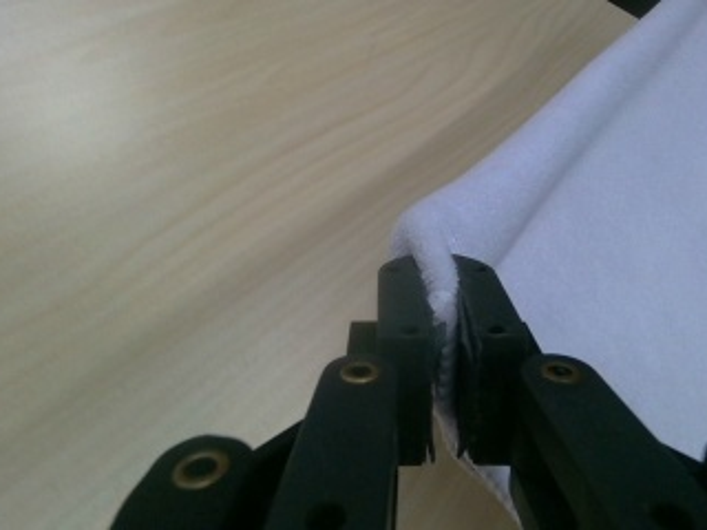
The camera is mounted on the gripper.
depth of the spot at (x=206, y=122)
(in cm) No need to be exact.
approximately 26 centimeters
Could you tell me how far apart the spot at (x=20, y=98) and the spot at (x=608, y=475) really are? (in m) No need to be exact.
approximately 0.29 meters
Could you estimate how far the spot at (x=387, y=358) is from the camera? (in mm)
approximately 78 millimeters
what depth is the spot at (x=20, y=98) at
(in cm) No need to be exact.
approximately 25 centimeters
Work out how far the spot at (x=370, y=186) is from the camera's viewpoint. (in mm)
approximately 259 millimeters
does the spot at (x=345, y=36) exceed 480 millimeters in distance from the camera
no
